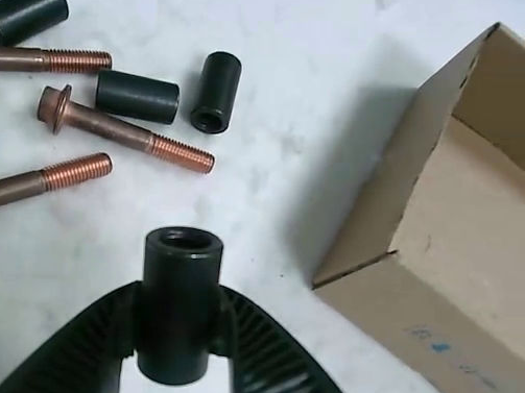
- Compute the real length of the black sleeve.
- 4.2cm
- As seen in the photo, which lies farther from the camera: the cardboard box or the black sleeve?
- the cardboard box
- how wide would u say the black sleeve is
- 2.2cm
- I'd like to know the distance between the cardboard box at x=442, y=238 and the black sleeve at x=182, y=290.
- 16.3cm
